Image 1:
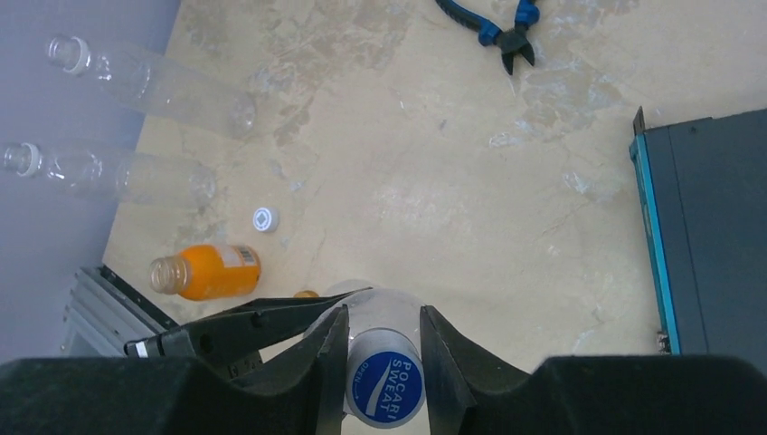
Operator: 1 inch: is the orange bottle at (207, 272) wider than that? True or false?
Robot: True
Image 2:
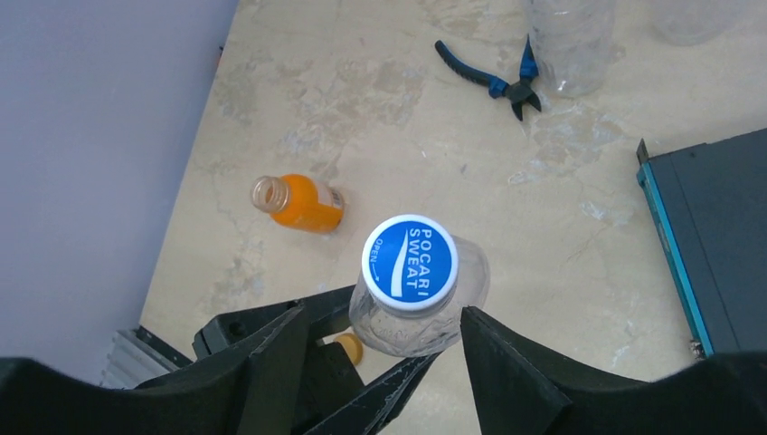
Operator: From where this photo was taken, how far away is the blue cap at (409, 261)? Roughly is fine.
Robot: Roughly 5 inches
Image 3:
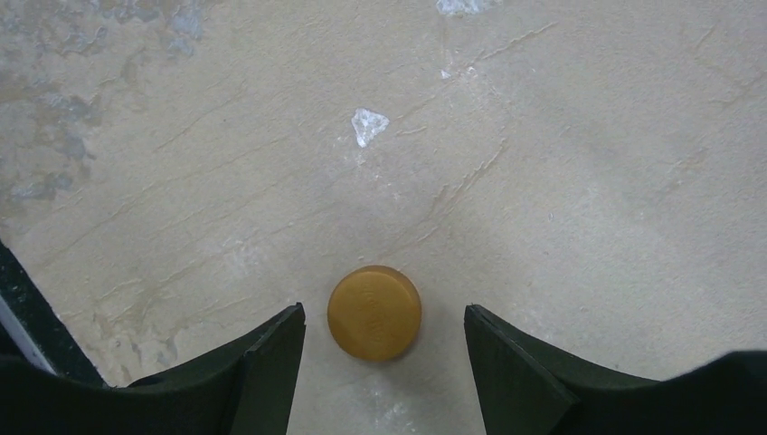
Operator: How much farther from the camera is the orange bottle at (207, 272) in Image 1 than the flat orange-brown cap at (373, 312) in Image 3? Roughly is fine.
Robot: 10 inches
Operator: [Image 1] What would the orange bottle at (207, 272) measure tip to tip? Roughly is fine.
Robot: Roughly 5 inches
